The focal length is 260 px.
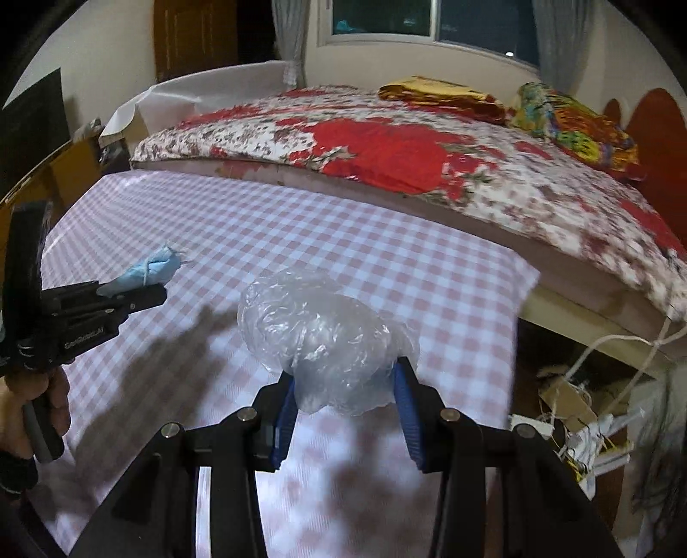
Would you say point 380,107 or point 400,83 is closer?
point 380,107

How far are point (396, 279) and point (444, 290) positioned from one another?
5.4cm

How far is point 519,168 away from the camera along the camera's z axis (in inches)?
13.29

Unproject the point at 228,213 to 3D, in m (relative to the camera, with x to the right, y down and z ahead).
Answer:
(-0.197, -0.134, 0.393)

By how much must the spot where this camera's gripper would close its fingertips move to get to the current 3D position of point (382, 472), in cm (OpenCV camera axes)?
(2.4, 9.0, 2.6)

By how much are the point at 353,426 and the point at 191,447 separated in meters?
0.141

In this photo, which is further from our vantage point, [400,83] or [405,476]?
[400,83]

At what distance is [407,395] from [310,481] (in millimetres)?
124

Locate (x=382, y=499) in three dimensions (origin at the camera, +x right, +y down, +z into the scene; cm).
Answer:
(2.5, 14.2, 14.1)

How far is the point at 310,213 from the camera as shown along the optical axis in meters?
0.380

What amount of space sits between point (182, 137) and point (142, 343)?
2.102 ft

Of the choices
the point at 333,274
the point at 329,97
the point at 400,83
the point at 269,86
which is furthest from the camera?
the point at 269,86

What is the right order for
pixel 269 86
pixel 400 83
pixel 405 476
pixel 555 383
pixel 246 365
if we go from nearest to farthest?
1. pixel 405 476
2. pixel 246 365
3. pixel 555 383
4. pixel 400 83
5. pixel 269 86

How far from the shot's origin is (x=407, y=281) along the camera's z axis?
0.281m

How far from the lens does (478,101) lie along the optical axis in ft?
2.153

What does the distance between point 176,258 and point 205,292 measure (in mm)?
110

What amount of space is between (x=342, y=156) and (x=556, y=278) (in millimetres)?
420

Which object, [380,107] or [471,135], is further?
[380,107]

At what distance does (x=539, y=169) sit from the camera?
37.0 cm

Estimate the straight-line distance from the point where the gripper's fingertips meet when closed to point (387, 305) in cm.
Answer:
13.9

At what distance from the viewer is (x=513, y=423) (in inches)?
19.66

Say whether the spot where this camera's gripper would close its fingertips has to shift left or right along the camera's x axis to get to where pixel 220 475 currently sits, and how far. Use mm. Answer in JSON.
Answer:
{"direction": "left", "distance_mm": 32}

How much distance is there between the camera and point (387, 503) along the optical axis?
0.139m

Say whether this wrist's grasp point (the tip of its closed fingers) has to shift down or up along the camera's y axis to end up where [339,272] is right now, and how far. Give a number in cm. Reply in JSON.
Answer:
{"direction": "up", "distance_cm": 6.1}

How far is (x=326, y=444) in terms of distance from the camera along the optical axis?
0.563 ft

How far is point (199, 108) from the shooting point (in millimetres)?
838

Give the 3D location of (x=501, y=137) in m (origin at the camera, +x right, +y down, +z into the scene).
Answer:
(0.412, -0.418, 0.522)
